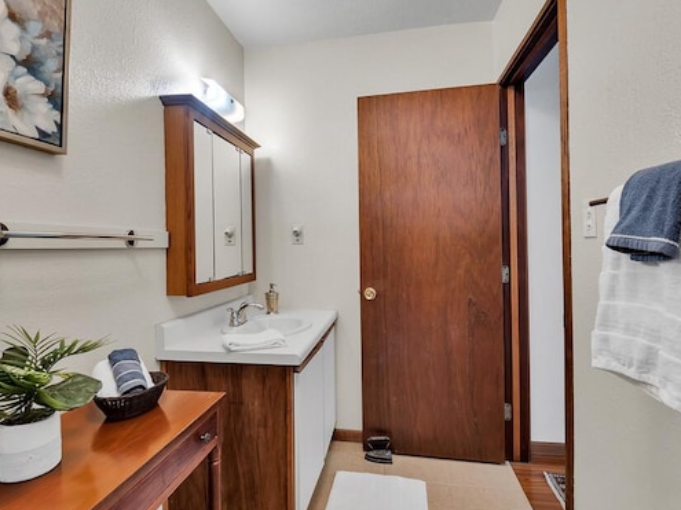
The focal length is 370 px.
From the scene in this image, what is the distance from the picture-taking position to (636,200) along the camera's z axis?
2.69ft

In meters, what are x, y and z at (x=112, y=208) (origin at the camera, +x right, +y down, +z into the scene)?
(-0.82, -0.17, 1.33)

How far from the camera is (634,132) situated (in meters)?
1.01

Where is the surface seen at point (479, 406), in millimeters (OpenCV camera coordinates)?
(797, 872, 2163)

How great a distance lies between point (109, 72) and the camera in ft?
4.36

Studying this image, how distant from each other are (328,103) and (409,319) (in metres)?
1.47

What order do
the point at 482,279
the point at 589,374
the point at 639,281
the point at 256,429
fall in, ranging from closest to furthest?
1. the point at 639,281
2. the point at 589,374
3. the point at 256,429
4. the point at 482,279

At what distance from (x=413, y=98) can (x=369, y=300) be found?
124cm

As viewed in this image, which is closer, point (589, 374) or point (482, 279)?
point (589, 374)

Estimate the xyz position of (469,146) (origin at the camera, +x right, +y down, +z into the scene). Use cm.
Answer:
(74, -63, 217)

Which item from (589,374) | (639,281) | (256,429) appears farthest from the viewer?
(256,429)

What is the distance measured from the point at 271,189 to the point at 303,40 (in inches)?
38.9

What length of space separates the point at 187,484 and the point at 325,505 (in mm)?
670

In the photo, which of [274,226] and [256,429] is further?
[274,226]

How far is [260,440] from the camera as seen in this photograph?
1498mm

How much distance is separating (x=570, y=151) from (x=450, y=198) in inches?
33.6

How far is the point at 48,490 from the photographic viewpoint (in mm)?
712

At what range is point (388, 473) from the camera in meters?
2.05

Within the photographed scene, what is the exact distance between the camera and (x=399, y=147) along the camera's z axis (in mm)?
2240

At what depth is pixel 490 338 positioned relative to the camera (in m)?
2.15

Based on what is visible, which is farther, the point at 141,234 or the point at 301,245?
the point at 301,245

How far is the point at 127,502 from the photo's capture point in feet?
2.60

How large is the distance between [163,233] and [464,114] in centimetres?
174
